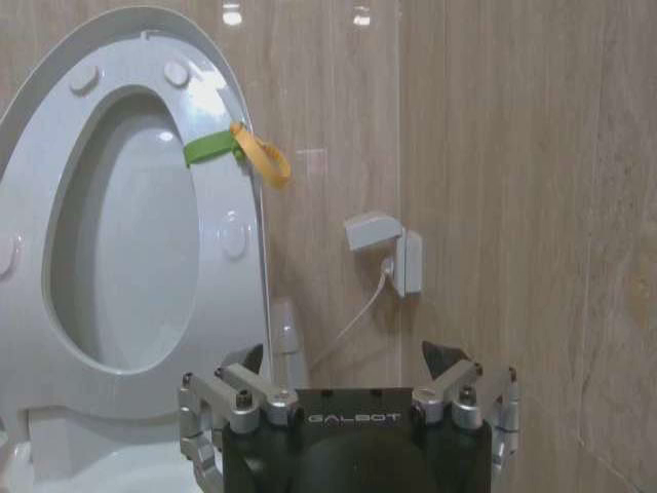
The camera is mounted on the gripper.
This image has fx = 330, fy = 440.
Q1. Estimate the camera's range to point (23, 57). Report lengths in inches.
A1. 29.0

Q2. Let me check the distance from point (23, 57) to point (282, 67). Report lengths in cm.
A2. 58.1

